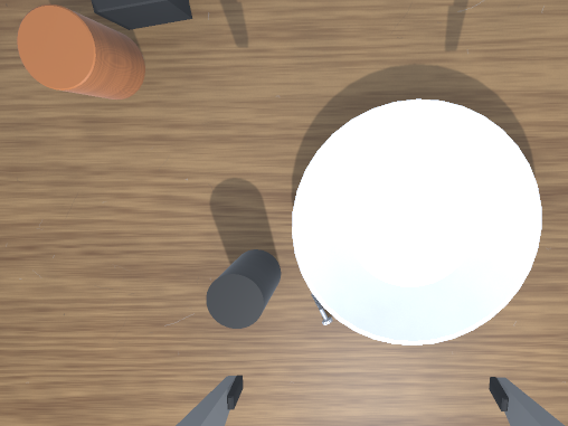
Is 26 cm more than the distance from the fingertips to the bolt? -> Yes
Is 30 cm more than the distance from the fingertips to the cylinder at (244, 290)? -> Yes
Is 40 cm more than the distance from the fingertips to the plate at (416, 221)? -> Yes
Is 13 cm more than the distance from the fingertips to the cylinder at (78, 54)? -> No
Is 42 cm more than the distance from the fingertips to pixel (8, 417)? -> Yes
